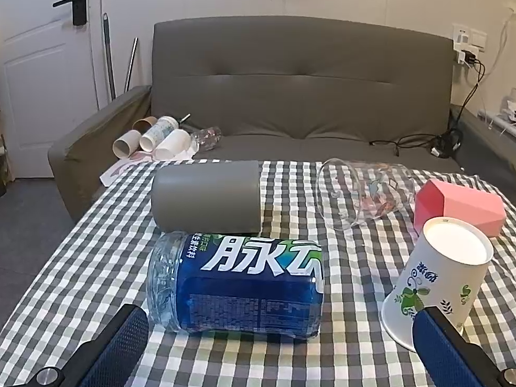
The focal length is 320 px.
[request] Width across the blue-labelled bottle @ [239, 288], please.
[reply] The blue-labelled bottle @ [239, 288] measures 6.4 cm across.
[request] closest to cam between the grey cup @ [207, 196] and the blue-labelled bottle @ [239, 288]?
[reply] Comparing how far the grey cup @ [207, 196] and the blue-labelled bottle @ [239, 288] are from the camera, the nearer is the blue-labelled bottle.
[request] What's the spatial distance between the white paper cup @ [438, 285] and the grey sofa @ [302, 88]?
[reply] The direct distance between the white paper cup @ [438, 285] and the grey sofa @ [302, 88] works out to 103.4 cm.
